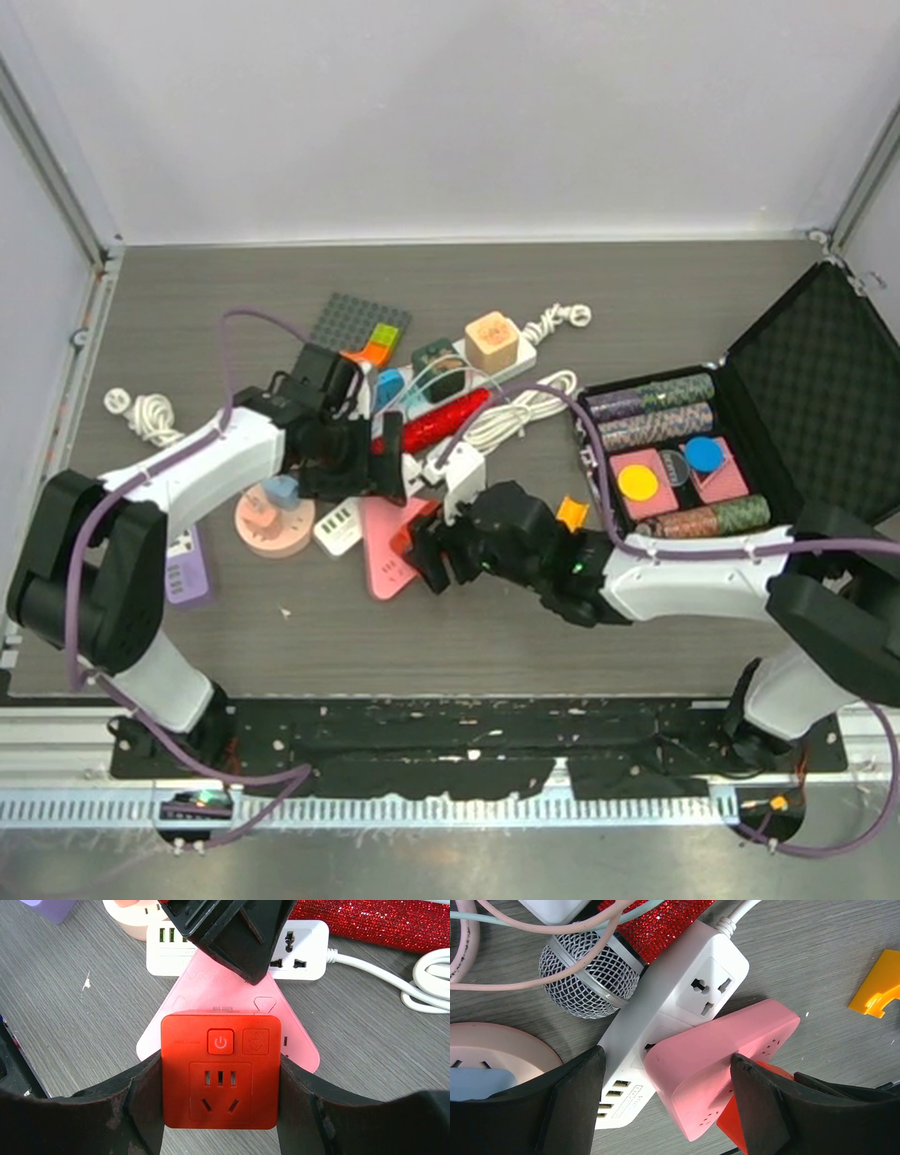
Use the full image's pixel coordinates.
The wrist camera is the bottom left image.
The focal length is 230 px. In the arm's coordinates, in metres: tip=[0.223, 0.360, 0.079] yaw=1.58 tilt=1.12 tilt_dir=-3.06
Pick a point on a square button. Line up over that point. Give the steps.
Square button: pixel (220, 1042)
Where the gripper would land: (221, 1054)
Error right in the picture ≈ 0.006 m
Error up in the picture ≈ 0.002 m
Picture right, in the arm's axes = (cos(yaw), sin(yaw)) = (cos(1.58), sin(1.58)) = (-0.009, 1.000)
Picture up, in the arm's axes = (-sin(yaw), cos(yaw)) = (-1.000, -0.009)
Move = error right * picture right + error up * picture up = 0.006 * (-0.009, 1.000) + 0.002 * (-1.000, -0.009) = (-0.002, 0.006) m
New position = tip + move = (0.223, 0.360) + (-0.002, 0.006) = (0.221, 0.366) m
Length of the move = sqrt((-0.002)^2 + 0.006^2) = 0.006 m
Lined up to begin with (within 0.02 m)? 0.006 < 0.02, so yes
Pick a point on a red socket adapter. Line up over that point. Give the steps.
Red socket adapter: pixel (220, 1070)
Where the gripper would land: (221, 1054)
Error right in the picture ≈ 0.005 m
Error up in the picture ≈ -0.012 m
Picture right, in the arm's axes = (cos(yaw), sin(yaw)) = (cos(1.58), sin(1.58)) = (-0.009, 1.000)
Picture up, in the arm's axes = (-sin(yaw), cos(yaw)) = (-1.000, -0.009)
Move = error right * picture right + error up * picture up = 0.005 * (-0.009, 1.000) + (-0.012) * (-1.000, -0.009) = (0.012, 0.005) m
New position = tip + move = (0.223, 0.360) + (0.012, 0.005) = (0.235, 0.365) m
Length of the move = sqrt(0.012^2 + 0.005^2) = 0.013 m
Lined up to begin with (within 0.02 m)? 0.013 < 0.02, so yes
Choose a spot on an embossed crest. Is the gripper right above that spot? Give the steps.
Embossed crest: pixel (255, 1041)
Where the gripper would land: (221, 1054)
Error right in the picture ≈ 0.023 m
Error up in the picture ≈ 0.002 m
Picture right, in the arm's axes = (cos(yaw), sin(yaw)) = (cos(1.58), sin(1.58)) = (-0.009, 1.000)
Picture up, in the arm's axes = (-sin(yaw), cos(yaw)) = (-1.000, -0.009)
Move = error right * picture right + error up * picture up = 0.023 * (-0.009, 1.000) + 0.002 * (-1.000, -0.009) = (-0.002, 0.023) m
New position = tip + move = (0.223, 0.360) + (-0.002, 0.023) = (0.221, 0.383) m
Length of the move = sqrt((-0.002)^2 + 0.023^2) = 0.023 m
Lined up (within 0.02 m)? 0.023 >= 0.02, so no
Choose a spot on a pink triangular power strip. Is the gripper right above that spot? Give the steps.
Pink triangular power strip: pixel (207, 993)
Where the gripper would land: (221, 1054)
Error right in the picture ≈ -0.014 m
Error up in the picture ≈ 0.049 m
Picture right, in the arm's axes = (cos(yaw), sin(yaw)) = (cos(1.58), sin(1.58)) = (-0.009, 1.000)
Picture up, in the arm's axes = (-sin(yaw), cos(yaw)) = (-1.000, -0.009)
Move = error right * picture right + error up * picture up = -0.014 * (-0.009, 1.000) + 0.049 * (-1.000, -0.009) = (-0.049, -0.014) m
New position = tip + move = (0.223, 0.360) + (-0.049, -0.014) = (0.174, 0.346) m
Length of the move = sqrt((-0.049)^2 + (-0.014)^2) = 0.051 m
Lined up (within 0.02 m)? 0.051 >= 0.02, so no
